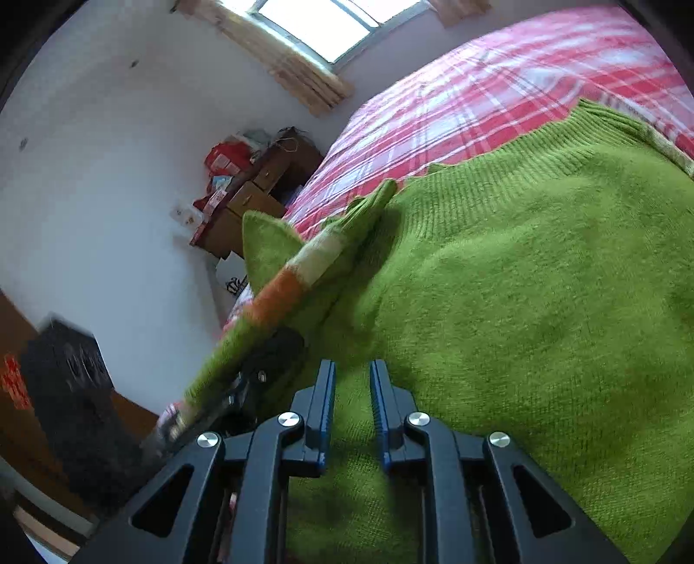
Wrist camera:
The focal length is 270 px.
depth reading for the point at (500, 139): 168 mm
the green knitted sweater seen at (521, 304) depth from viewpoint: 85 mm
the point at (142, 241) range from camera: 1402 mm
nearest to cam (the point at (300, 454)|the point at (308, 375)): the point at (300, 454)
